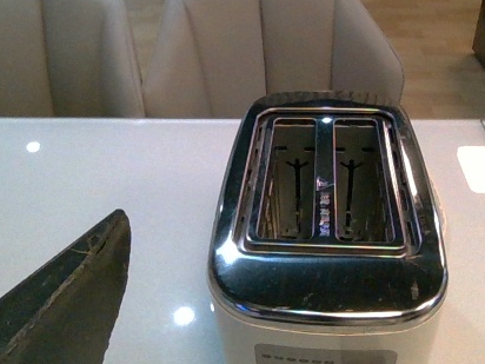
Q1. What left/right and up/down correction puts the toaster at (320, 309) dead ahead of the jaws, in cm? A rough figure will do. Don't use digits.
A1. One centimetre to the right and fifteen centimetres down

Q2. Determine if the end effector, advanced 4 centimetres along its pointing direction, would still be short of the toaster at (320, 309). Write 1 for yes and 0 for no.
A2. 1

